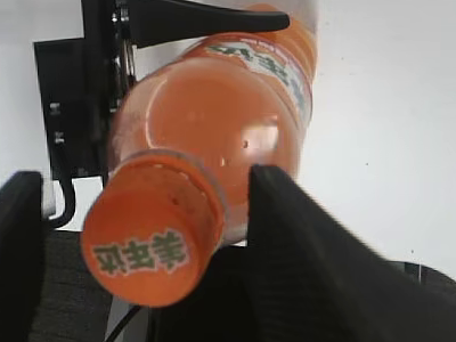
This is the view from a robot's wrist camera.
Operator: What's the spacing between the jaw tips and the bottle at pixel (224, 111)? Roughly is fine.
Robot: 5 cm.
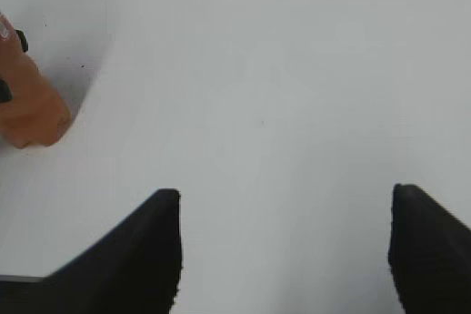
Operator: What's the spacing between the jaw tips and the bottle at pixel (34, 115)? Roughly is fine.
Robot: 35 cm.
